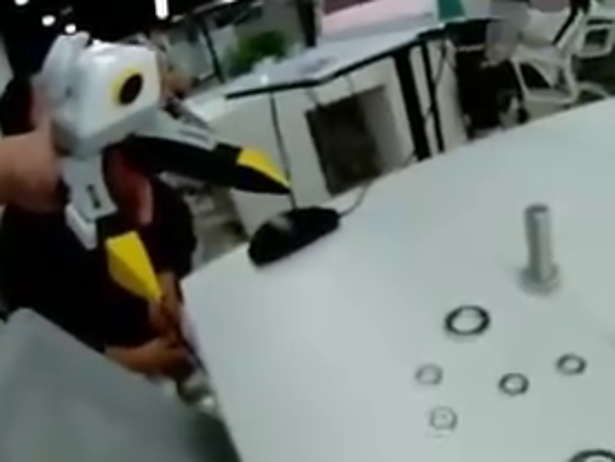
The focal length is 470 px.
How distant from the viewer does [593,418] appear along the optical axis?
0.703 ft

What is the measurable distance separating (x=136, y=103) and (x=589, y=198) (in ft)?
1.420

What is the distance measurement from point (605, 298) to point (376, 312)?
0.601 feet

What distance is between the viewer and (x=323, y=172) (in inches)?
84.82

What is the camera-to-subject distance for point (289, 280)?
0.476m

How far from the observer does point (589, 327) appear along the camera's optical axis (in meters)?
0.277

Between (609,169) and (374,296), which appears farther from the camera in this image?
(609,169)

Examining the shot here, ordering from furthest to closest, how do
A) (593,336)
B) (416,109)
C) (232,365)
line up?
(416,109)
(232,365)
(593,336)

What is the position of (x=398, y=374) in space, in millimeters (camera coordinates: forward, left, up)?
(307, -61, -98)

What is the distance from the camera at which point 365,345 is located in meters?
0.346

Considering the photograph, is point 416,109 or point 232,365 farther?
point 416,109

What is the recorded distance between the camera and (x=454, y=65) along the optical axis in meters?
2.213

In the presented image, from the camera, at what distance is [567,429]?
21.6 cm

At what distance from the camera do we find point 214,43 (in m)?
4.210

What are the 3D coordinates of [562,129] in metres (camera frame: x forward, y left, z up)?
(0.639, -0.373, 0.173)

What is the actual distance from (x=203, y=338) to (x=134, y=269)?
0.190 meters

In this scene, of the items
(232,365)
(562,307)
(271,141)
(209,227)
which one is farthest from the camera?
(209,227)

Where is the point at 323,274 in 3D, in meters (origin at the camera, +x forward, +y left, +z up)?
(0.464, -0.015, -0.042)

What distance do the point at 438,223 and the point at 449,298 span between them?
0.443 feet

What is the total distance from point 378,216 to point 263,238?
0.133 meters

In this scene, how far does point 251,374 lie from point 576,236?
0.310 meters

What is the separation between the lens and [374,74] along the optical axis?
212.1cm

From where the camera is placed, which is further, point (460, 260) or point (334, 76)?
point (334, 76)
